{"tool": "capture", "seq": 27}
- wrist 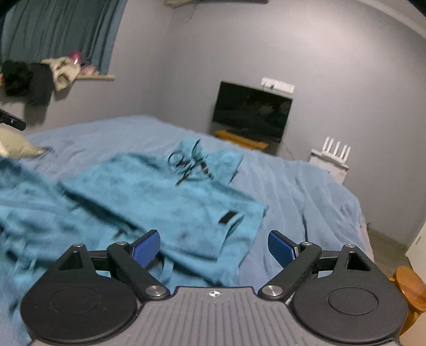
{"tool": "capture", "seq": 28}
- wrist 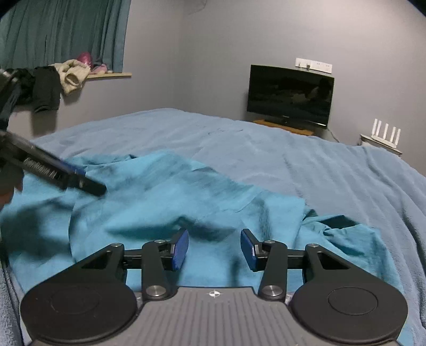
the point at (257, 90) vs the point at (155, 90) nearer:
the point at (257, 90)
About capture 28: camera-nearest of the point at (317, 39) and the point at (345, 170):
the point at (345, 170)
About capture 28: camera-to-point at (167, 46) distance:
2.1 m
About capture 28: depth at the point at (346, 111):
1.4 m
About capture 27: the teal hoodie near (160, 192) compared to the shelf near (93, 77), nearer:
the teal hoodie
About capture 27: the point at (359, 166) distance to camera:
1.7 m
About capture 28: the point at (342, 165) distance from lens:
0.5 m
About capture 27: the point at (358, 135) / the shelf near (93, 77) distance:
3.0 m
